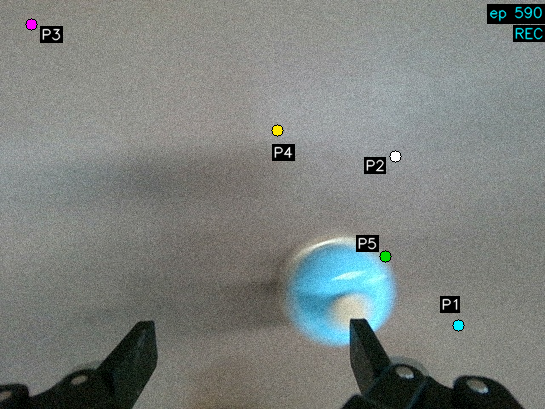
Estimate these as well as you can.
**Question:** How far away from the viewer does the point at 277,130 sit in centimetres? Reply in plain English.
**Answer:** Approximately 19.4 cm.

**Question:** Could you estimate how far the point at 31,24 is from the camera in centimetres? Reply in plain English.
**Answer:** It's about 18.3 cm away.

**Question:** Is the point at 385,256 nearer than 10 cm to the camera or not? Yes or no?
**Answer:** No.

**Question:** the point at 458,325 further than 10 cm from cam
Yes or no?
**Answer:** Yes.

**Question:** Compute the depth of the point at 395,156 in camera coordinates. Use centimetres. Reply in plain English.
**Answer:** It's roughly 19.6 cm from the lens.

